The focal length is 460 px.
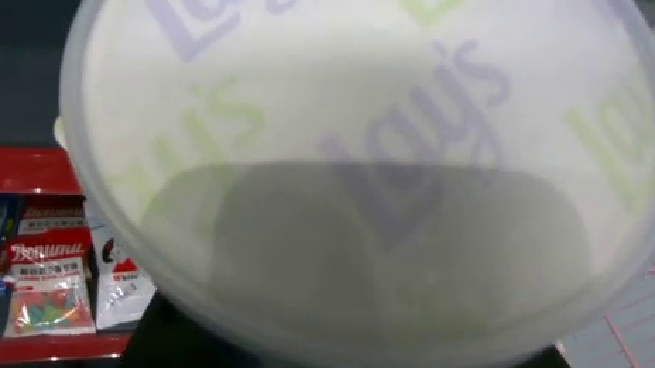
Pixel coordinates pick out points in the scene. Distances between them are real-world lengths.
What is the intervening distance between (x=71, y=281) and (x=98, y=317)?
0.237 feet

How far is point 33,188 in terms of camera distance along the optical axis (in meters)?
0.39

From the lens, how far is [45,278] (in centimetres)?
68.2

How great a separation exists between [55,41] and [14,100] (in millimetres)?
105

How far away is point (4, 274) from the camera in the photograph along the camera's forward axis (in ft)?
2.24

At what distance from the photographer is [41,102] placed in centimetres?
41.3

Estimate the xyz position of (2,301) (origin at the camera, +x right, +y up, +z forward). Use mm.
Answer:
(-503, -181, 666)

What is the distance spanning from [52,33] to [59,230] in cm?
37.8

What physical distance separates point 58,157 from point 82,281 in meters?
0.40

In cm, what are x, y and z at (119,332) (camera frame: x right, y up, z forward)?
(-32.8, -23.4, 69.4)

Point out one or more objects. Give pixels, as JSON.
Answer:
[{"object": "can", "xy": [369, 147]}]

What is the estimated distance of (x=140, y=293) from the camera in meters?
0.72

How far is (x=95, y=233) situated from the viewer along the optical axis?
28.68 inches

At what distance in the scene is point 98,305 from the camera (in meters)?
0.69

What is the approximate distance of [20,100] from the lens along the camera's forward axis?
0.41 metres
